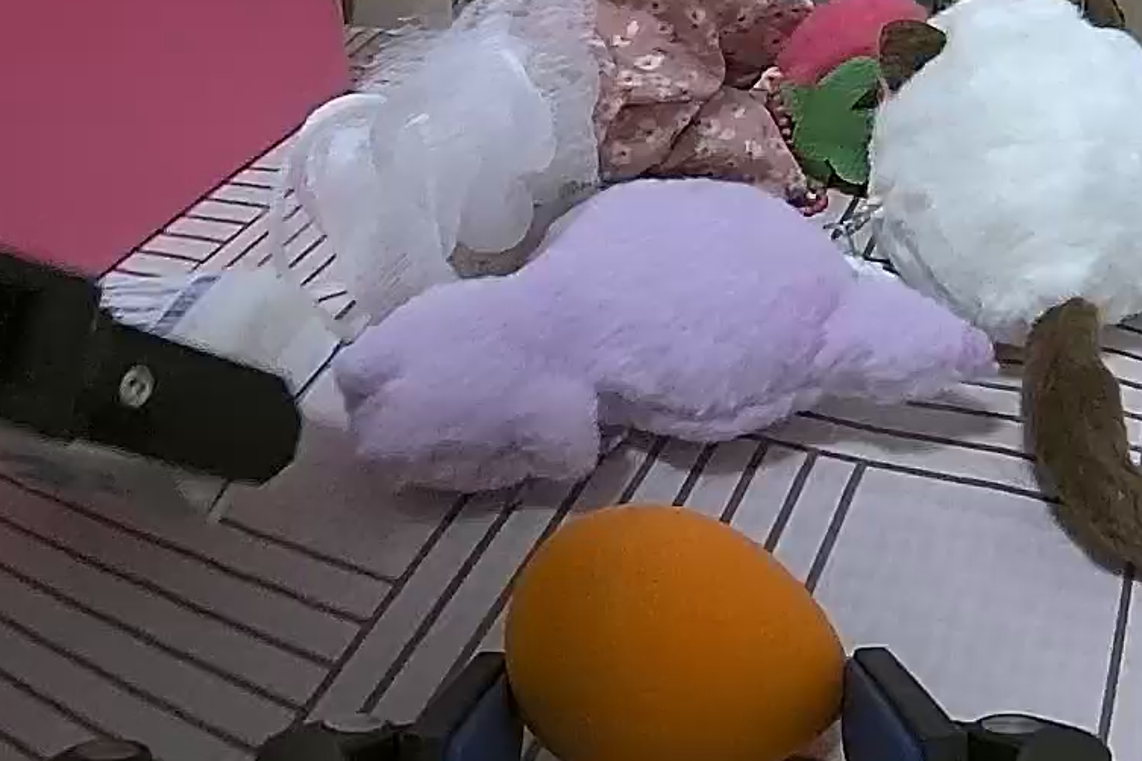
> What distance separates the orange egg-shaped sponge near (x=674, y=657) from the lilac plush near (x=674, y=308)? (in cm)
Roughly 7.9 centimetres.
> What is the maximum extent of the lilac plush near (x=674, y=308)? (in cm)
Roughly 9.8 centimetres.
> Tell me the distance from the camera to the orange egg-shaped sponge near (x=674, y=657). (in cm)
Roughly 14.1 centimetres.
